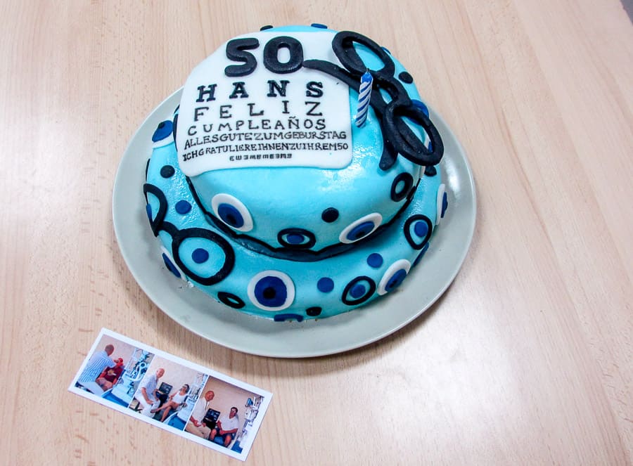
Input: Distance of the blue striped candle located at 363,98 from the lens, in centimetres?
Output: Somewhere near 61.8 centimetres.
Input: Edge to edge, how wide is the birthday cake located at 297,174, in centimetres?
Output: Approximately 23.9 centimetres.
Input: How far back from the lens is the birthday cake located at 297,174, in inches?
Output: The camera is 24.8 inches from the birthday cake located at 297,174.
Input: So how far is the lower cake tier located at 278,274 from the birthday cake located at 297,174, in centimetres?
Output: Close to 9.5 centimetres.
